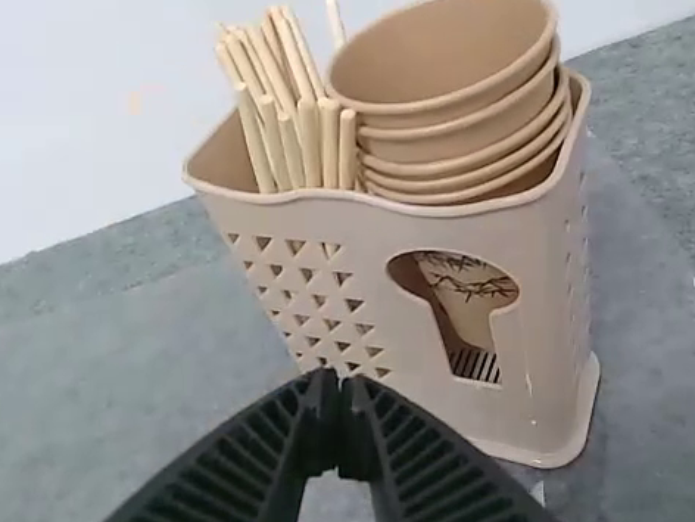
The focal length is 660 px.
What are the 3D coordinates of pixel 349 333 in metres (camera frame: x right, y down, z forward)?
(0.001, 0.033, 0.297)

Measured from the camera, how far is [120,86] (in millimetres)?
495

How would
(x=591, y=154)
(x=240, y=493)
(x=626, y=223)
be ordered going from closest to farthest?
(x=240, y=493)
(x=626, y=223)
(x=591, y=154)

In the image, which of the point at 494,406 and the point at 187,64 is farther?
the point at 187,64

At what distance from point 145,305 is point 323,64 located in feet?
0.73

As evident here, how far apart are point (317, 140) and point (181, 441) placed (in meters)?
0.22

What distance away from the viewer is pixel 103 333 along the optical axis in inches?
18.09

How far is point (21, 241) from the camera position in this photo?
55.4cm

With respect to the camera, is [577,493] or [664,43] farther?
[664,43]

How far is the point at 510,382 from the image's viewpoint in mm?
276

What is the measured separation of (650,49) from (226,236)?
428mm

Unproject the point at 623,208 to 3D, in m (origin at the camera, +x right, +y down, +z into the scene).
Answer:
(0.175, -0.033, 0.411)

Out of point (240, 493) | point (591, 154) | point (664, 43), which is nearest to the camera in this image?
point (240, 493)

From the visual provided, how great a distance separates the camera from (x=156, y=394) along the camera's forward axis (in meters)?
0.40

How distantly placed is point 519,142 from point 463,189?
2.3 cm

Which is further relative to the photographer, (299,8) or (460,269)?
(299,8)

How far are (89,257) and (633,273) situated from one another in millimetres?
400

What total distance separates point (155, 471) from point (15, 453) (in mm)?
98

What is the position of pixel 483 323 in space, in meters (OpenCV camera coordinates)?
(0.054, 0.025, 0.262)

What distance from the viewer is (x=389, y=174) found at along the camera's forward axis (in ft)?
0.70

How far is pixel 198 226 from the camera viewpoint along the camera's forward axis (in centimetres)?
52.5

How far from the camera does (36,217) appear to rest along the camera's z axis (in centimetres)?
54.5

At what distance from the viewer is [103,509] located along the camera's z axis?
355mm
